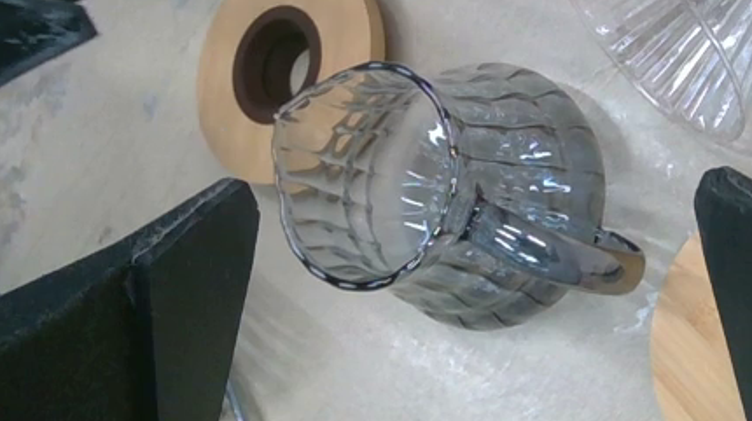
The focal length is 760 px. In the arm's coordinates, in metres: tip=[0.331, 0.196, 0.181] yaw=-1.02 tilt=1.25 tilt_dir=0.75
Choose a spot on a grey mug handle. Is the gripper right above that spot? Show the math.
Grey mug handle: at (598, 266)
Spot straight below the gripper: (668, 346)
Gap right in the picture ≈ -0.005 m
Gap up in the picture ≈ 0.020 m
Picture right, in the arm's axes = (cos(yaw), sin(yaw)) = (cos(-1.02), sin(-1.02)) = (0.523, -0.852)
Picture up, in the arm's axes = (-sin(yaw), cos(yaw)) = (0.852, 0.523)
Move = gap right × picture right + gap up × picture up = -0.005 × (0.523, -0.852) + 0.020 × (0.852, 0.523) = (0.014, 0.015) m
New position = tip + move = (0.331, 0.196) + (0.014, 0.015) = (0.345, 0.211) m
Length of the move = √(0.014² + 0.015²) = 0.021 m
Lined up (within 0.02 m)? 0.021 ≥ 0.02, so no
